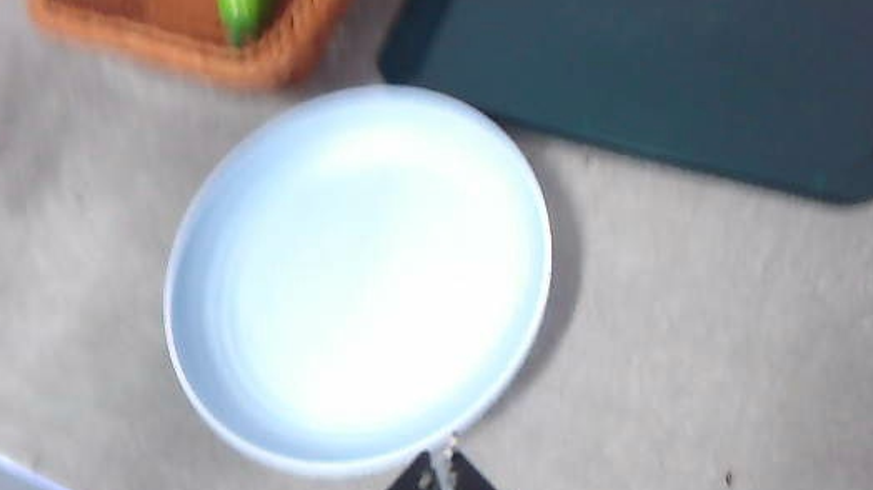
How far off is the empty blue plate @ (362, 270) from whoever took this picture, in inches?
The depth is 15.3 inches.
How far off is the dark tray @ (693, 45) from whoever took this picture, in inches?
The depth is 14.7 inches.
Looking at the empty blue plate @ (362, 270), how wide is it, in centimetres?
Maybe 19.8 centimetres.
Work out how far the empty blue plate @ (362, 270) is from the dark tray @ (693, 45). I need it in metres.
0.200 metres
